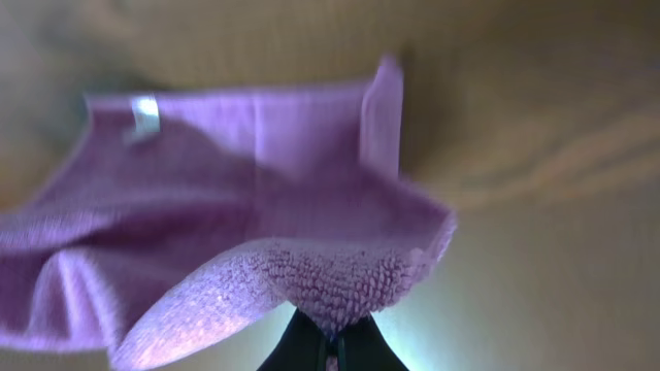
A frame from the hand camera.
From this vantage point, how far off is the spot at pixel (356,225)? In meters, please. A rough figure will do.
I'd estimate 0.23 meters.
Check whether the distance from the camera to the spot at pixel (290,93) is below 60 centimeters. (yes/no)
yes
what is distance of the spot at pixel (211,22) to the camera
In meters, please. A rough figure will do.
About 0.27 meters from the camera.
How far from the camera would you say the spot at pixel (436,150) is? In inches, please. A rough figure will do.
9 inches or so.
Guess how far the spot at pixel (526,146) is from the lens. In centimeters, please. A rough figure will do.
21 centimeters or so.
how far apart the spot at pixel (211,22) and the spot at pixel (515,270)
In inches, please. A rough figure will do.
Around 12 inches, point to point.
